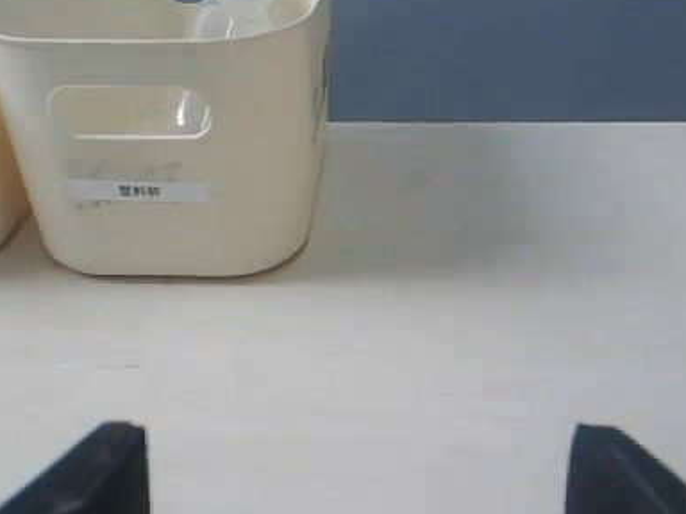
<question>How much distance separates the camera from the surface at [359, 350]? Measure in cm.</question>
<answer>That's 43.5 cm.</answer>
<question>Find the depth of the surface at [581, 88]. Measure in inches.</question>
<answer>Somewhere near 36.9 in.</answer>
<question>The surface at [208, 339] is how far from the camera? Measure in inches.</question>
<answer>Its depth is about 17.6 in.</answer>
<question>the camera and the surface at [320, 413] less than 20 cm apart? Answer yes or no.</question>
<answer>No</answer>
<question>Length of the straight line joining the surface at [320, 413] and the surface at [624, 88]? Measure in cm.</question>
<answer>My estimate is 66.4 cm.</answer>
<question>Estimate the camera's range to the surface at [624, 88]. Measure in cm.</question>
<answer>It's about 93.0 cm away.</answer>
